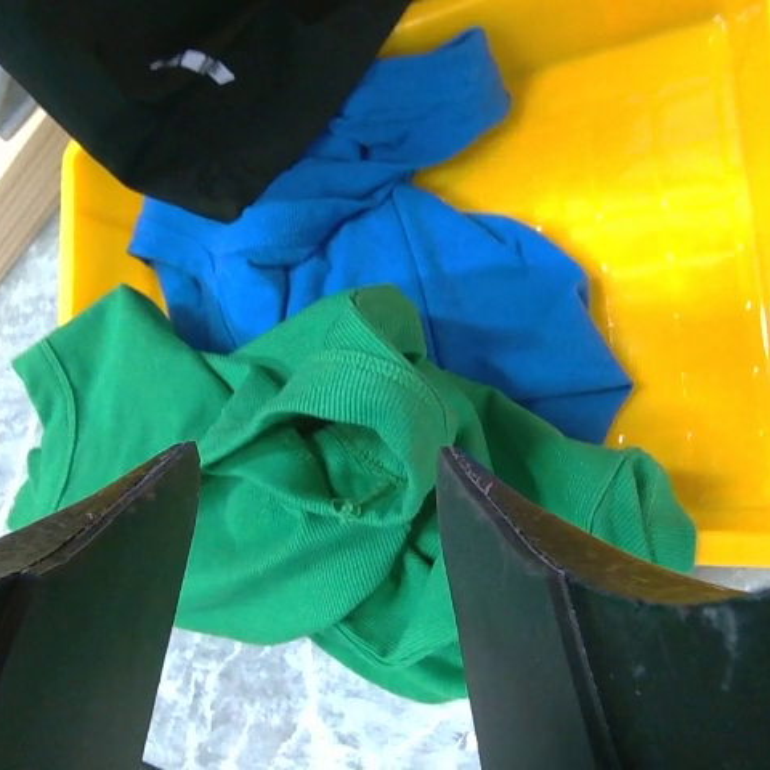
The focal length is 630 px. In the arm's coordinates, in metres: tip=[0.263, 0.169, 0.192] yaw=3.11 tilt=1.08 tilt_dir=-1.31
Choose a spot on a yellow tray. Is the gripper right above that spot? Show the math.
Yellow tray: pixel (661, 145)
Going straight down, the gripper lands at: (402, 460)
Error right in the picture ≈ 0.076 m
Error up in the picture ≈ 0.144 m
Picture right, in the arm's axes = (cos(yaw), sin(yaw)) = (cos(3.11), sin(3.11)) = (-1.000, 0.032)
Picture up, in the arm's axes = (-sin(yaw), cos(yaw)) = (-0.032, -1.000)
Move = error right × picture right + error up × picture up = 0.076 × (-1.000, 0.032) + 0.144 × (-0.032, -1.000) = (-0.081, -0.142) m
Goal = tip + move = (0.263, 0.169) + (-0.081, -0.142) = (0.182, 0.027) m
Length of the move = √((-0.081)² + (-0.142)²) = 0.163 m
Lined up (within 0.02 m)? 0.163 ≥ 0.02, so no
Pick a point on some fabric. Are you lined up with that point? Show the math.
Fabric: pixel (294, 453)
Going straight down, the gripper lands at: (402, 460)
Error right in the picture ≈ -0.057 m
Error up in the picture ≈ 0.004 m
Picture right, in the arm's axes = (cos(yaw), sin(yaw)) = (cos(3.11), sin(3.11)) = (-1.000, 0.032)
Picture up, in the arm's axes = (-sin(yaw), cos(yaw)) = (-0.032, -1.000)
Move = error right × picture right + error up × picture up = -0.057 × (-1.000, 0.032) + 0.004 × (-0.032, -1.000) = (0.057, -0.006) m
Goal = tip + move = (0.263, 0.169) + (0.057, -0.006) = (0.320, 0.163) m
Length of the move = √(0.057² + (-0.006)²) = 0.057 m
Lined up (within 0.02 m)? 0.057 ≥ 0.02, so no
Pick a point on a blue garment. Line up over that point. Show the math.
Blue garment: pixel (344, 220)
Going straight down, the gripper lands at: (402, 460)
Error right in the picture ≈ -0.076 m
Error up in the picture ≈ 0.128 m
Picture right, in the arm's axes = (cos(yaw), sin(yaw)) = (cos(3.11), sin(3.11)) = (-1.000, 0.032)
Picture up, in the arm's axes = (-sin(yaw), cos(yaw)) = (-0.032, -1.000)
Move = error right × picture right + error up × picture up = -0.076 × (-1.000, 0.032) + 0.128 × (-0.032, -1.000) = (0.072, -0.130) m
Goal = tip + move = (0.263, 0.169) + (0.072, -0.130) = (0.335, 0.039) m
Length of the move = √(0.072² + (-0.130)²) = 0.149 m
Lined up before moving (within 0.02 m)? 0.149 ≥ 0.02, so no
